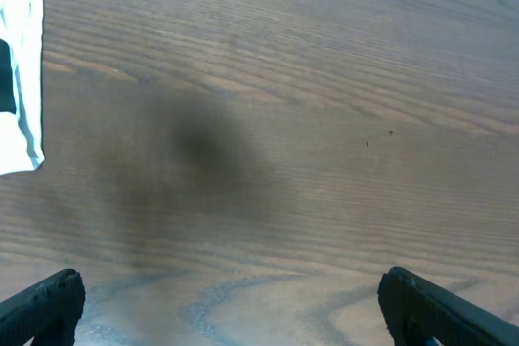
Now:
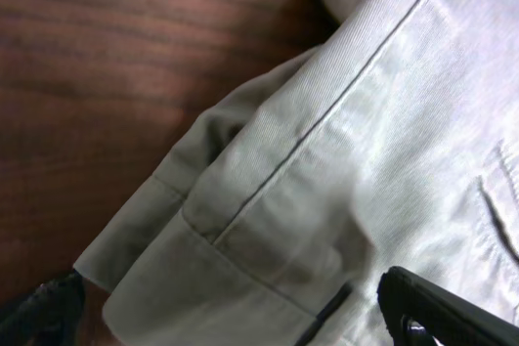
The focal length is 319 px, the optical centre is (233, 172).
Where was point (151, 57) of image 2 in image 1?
[330, 84]
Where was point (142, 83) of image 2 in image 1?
[327, 91]
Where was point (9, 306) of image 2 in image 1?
on the gripper
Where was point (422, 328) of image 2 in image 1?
on the gripper
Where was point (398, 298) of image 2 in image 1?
on the gripper
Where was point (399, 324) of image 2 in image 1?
on the gripper
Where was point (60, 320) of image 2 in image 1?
on the gripper
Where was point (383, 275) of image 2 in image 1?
on the gripper
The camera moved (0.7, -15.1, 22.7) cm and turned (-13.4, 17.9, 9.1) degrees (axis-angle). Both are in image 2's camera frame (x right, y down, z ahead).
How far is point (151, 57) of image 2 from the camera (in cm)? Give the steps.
In image 1: (330, 84)
Lens distortion: small
With the camera's turn undone = (330, 84) rotated by (13.4, -17.9, -9.1) degrees = (210, -6)
Disparity in y = -6 - 57 = -63 px
Pixels from centre = -6 - 172 = -178 px
Depth = (focal length * move down - pixels from centre * move ahead) / disparity = (319 * (-15.1) - (-178) * 22.7) / (-63) = (-4816.9 - (-4040.6)) / (-63) = -776.3 / (-63) = 12.3 cm
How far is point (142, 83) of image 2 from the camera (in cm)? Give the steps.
In image 1: (327, 91)
Lens distortion: small
With the camera's turn undone = (327, 91) rotated by (13.4, -17.9, -9.1) degrees = (208, 2)
Disparity in y = 2 - 83 = -81 px
Pixels from centre = 2 - 172 = -170 px
Depth = (focal length * move down - pixels from centre * move ahead) / disparity = (319 * (-15.1) - (-170) * 22.7) / (-81) = (-4816.9 - (-3859)) / (-81) = -957.9 / (-81) = 11.8 cm
